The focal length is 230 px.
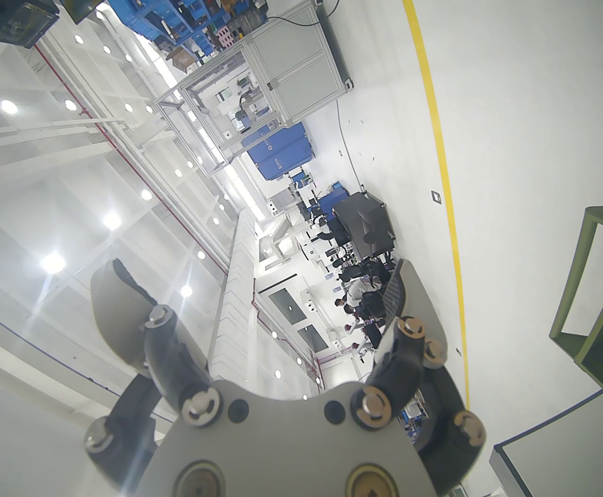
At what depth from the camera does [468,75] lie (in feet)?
2.96

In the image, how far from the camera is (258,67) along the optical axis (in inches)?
77.47

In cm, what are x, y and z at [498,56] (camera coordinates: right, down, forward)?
(76.8, -71.6, 71.7)

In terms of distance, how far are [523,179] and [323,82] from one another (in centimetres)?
192.3

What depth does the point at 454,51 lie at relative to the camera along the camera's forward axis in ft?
2.93

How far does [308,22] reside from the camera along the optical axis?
73.10 inches

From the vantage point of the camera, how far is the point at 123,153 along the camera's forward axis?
5.44 m

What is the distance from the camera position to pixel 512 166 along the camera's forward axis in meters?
0.86

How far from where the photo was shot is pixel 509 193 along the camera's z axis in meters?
0.95

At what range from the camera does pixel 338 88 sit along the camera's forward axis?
208.4 centimetres

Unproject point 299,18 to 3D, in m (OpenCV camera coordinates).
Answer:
(0.090, -2.058, 1.834)

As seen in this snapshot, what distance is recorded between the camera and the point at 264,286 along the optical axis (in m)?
8.01

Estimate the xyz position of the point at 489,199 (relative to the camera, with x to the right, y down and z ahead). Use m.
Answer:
(1.062, -0.276, 1.125)
